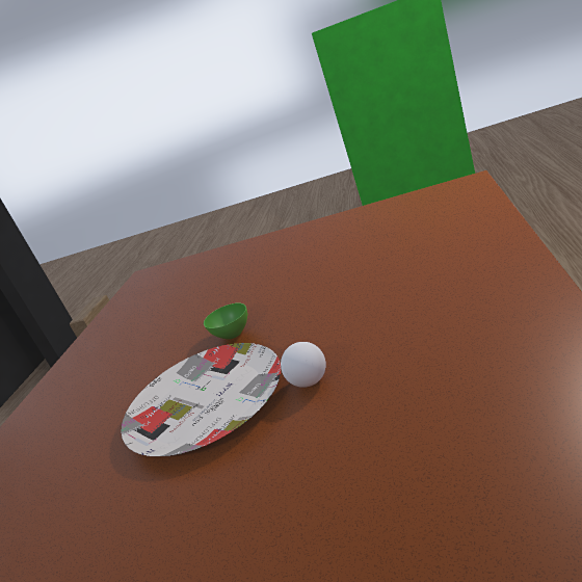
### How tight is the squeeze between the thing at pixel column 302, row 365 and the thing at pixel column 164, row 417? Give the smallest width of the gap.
1 centimeter

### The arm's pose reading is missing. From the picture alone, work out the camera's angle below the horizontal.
24 degrees

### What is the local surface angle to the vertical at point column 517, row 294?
90 degrees

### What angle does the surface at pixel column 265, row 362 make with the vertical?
69 degrees

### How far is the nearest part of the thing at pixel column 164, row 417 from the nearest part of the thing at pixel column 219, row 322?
3 centimeters

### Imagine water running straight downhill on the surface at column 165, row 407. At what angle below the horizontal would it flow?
0 degrees

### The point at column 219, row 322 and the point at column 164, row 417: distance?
25 centimeters

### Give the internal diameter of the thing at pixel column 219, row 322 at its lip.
8 centimeters

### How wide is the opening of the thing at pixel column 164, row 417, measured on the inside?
26 centimeters

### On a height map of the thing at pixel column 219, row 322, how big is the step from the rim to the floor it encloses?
4 centimeters

